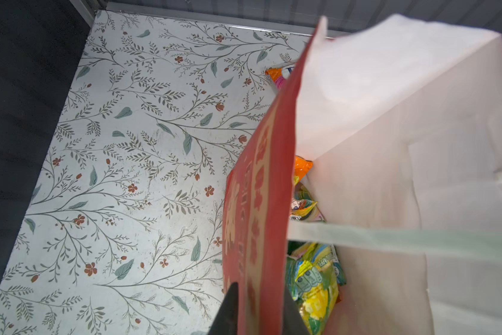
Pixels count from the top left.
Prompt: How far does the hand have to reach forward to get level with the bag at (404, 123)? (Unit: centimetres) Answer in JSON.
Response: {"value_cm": 6.0}

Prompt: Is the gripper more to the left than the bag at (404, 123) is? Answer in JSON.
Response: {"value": true}

